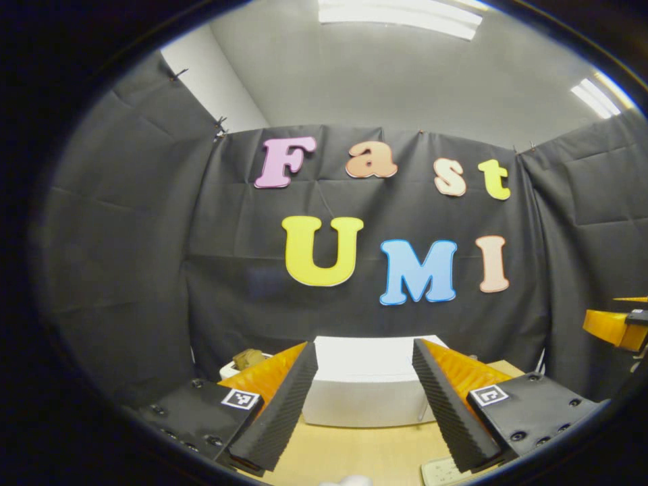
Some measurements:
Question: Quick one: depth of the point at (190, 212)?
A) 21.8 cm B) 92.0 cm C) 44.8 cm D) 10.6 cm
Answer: B

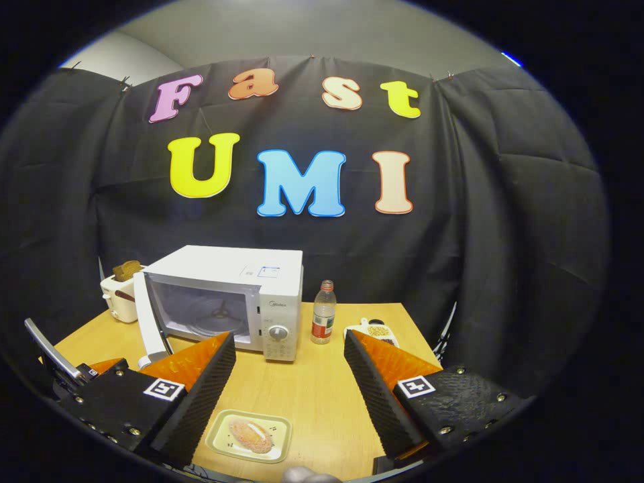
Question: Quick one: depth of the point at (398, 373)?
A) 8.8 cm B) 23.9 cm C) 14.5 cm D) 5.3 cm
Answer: A

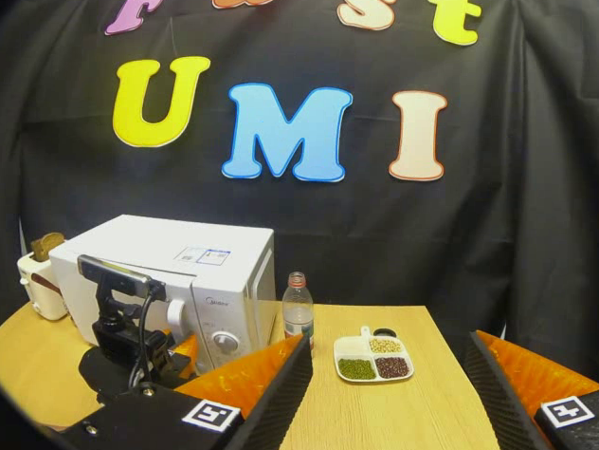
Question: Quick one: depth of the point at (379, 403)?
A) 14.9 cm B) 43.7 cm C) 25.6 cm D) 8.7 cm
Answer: B

